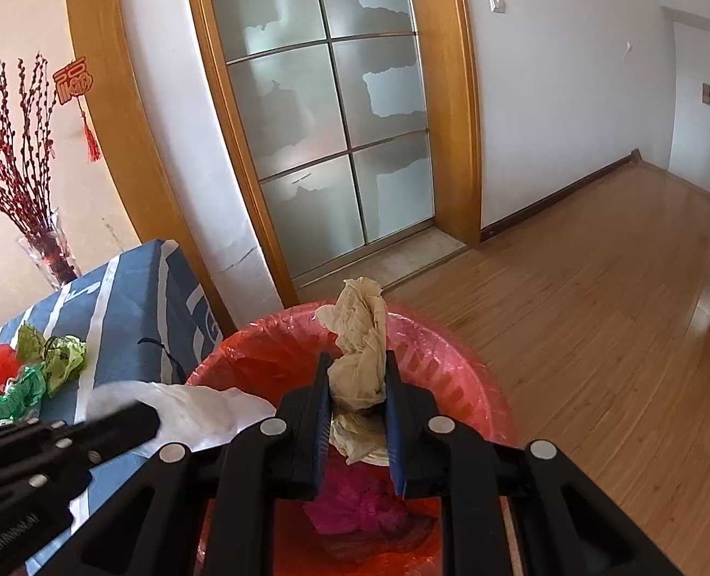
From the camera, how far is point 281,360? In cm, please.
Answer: It's about 33.4cm away.
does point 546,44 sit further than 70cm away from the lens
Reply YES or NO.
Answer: YES
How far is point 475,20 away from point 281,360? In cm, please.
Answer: The distance is about 146.7cm.
